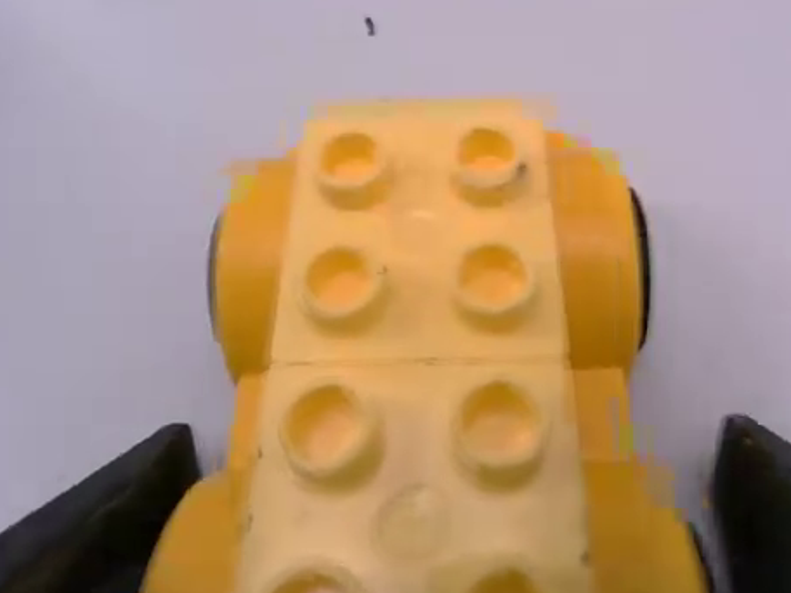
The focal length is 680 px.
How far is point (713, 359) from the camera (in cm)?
11.0
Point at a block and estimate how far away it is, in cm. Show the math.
Position in the image: (415, 493)
Opposite edges: (250, 489), (581, 489)
Size in pixels = 581 − 250 = 331 px
Physical size ≈ 3.0 cm
Depth = focal length × physical size / size in pixels = 680 × 3.0 / 331 = 6.2 cm
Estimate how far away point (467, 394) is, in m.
0.065
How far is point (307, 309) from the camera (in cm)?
7.1
